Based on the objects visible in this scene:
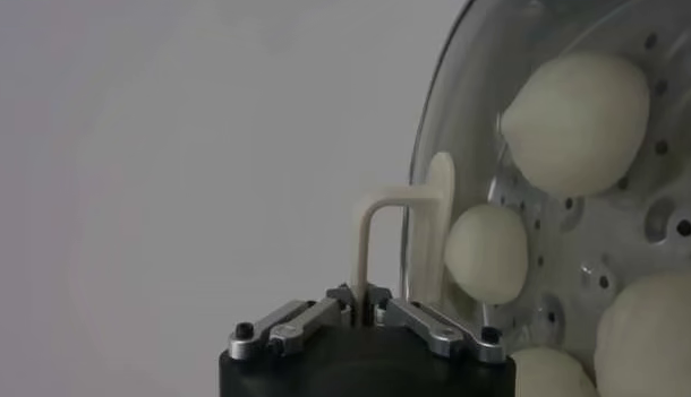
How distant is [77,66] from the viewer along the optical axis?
17.51 inches

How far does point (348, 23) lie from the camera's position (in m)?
0.467

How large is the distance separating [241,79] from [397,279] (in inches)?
13.82

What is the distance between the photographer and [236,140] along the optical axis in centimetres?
48.3

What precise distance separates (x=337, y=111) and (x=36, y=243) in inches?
17.16

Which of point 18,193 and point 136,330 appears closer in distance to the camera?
point 18,193

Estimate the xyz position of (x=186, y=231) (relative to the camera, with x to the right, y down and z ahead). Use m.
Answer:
(-0.217, 0.045, 0.503)

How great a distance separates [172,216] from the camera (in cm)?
49.6

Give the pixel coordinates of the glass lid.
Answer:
(454,137)

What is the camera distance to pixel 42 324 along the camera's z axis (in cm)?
51.2

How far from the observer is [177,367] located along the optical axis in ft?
1.799

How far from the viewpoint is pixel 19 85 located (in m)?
0.443

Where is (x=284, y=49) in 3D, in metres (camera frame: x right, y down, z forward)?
(-0.076, -0.187, 0.466)

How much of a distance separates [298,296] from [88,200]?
308 mm

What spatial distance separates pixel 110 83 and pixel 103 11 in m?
0.081

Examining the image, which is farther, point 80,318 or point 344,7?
point 80,318

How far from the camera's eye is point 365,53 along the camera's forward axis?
477 millimetres
